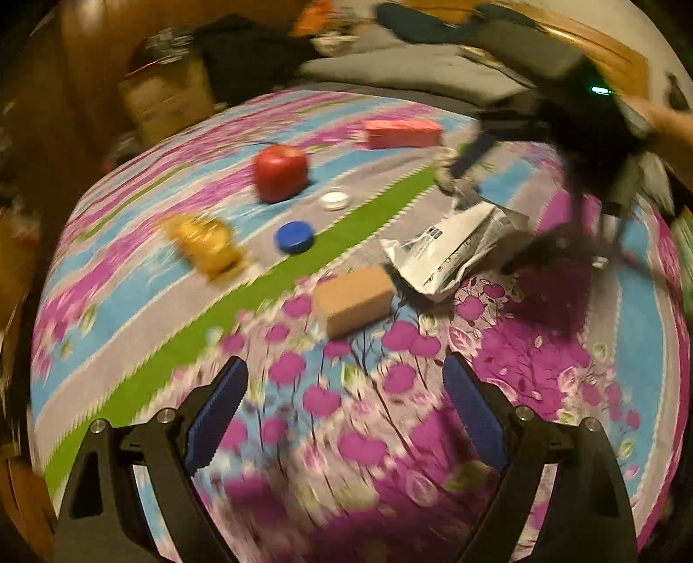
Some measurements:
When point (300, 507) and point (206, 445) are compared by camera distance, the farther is point (300, 507).
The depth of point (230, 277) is nine inches.
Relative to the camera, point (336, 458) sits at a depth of five inches.
